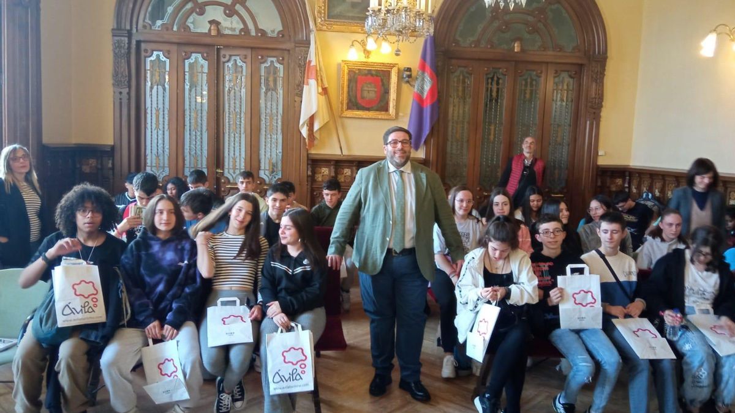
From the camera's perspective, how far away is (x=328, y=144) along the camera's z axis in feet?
22.5

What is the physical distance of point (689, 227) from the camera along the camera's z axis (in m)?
4.46

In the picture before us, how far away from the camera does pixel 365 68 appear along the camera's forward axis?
6.70 meters

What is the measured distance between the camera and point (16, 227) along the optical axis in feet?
13.4

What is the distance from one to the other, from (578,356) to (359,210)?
1.51 m

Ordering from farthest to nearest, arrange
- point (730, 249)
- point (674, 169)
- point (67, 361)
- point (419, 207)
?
point (674, 169) → point (730, 249) → point (419, 207) → point (67, 361)

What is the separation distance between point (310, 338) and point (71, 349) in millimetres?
1190

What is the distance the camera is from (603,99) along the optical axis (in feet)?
23.2

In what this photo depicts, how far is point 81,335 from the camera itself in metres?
2.74

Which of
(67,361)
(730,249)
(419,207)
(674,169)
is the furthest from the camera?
(674,169)

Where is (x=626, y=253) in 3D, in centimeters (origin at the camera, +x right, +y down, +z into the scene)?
(189, 34, 393)

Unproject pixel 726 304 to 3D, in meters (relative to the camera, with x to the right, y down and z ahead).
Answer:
(2.13, 0.58, 3.19)

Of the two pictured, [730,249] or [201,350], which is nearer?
[201,350]

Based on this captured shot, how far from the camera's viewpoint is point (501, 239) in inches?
121

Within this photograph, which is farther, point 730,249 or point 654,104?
point 654,104

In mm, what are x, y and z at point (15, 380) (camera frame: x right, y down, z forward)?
(-1790, 887, 2727)

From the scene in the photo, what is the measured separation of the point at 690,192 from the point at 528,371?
6.91 feet

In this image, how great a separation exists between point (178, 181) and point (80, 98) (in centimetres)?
235

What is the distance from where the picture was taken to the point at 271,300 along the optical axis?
3.04 metres

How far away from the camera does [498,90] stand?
7090 mm

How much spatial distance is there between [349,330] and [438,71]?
3.79m

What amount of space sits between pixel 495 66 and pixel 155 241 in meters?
5.31

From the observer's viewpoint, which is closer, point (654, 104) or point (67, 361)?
point (67, 361)
